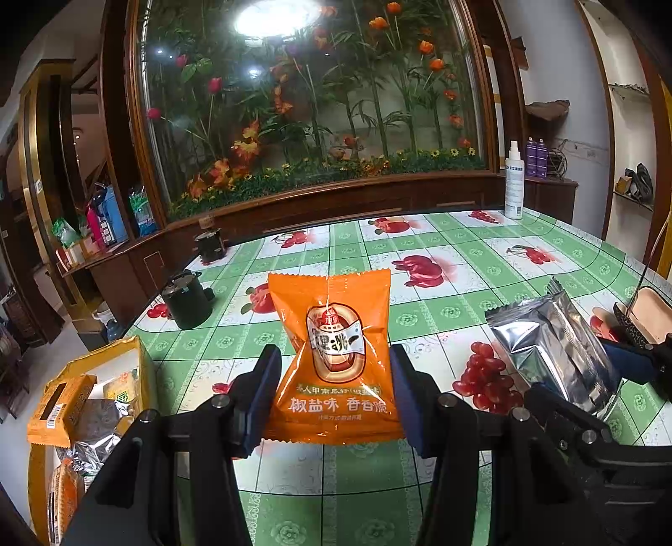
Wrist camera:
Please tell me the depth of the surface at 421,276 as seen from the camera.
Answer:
33.0 centimetres.
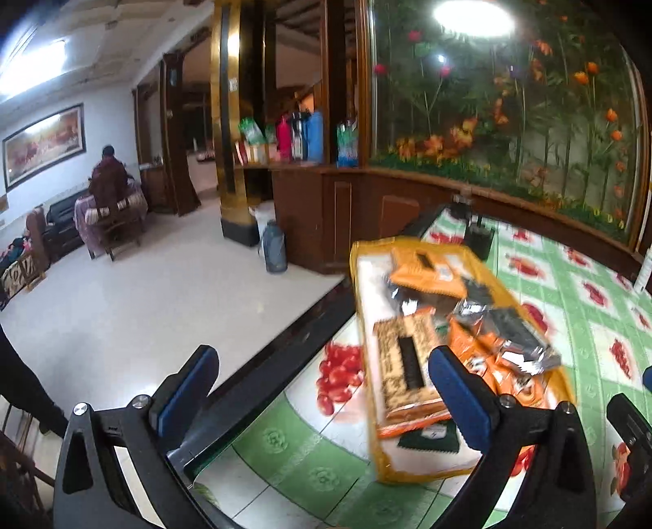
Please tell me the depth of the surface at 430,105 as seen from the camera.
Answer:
105.5 centimetres.
